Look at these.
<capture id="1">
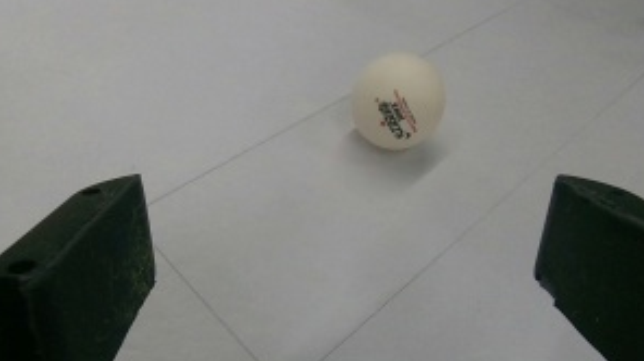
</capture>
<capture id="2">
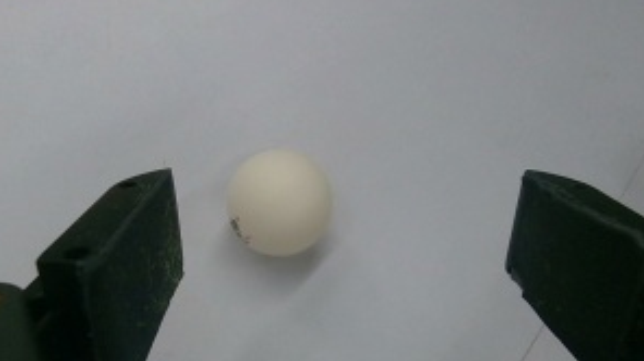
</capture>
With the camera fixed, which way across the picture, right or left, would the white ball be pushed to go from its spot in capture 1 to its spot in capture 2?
left
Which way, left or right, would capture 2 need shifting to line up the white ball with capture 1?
right
